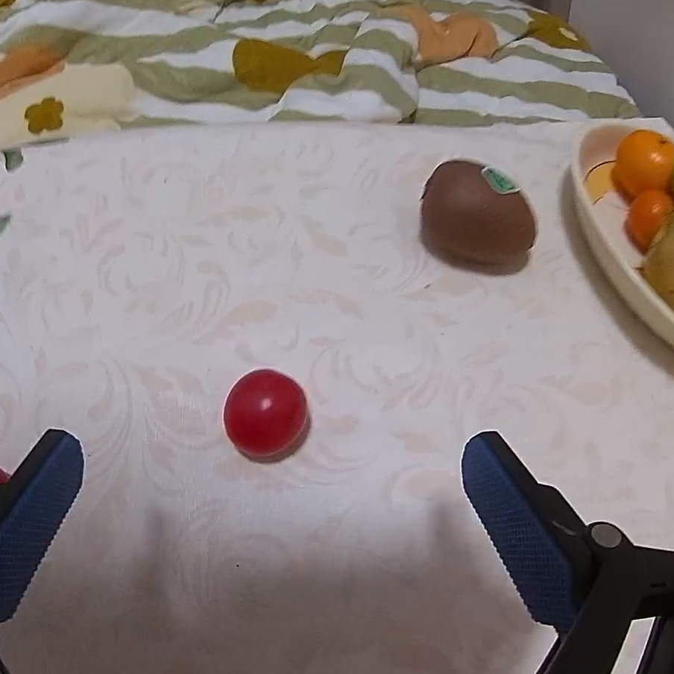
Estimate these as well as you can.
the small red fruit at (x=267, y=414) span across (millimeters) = 32
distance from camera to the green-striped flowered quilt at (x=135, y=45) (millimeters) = 693
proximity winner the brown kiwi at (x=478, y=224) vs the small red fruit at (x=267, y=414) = small red fruit
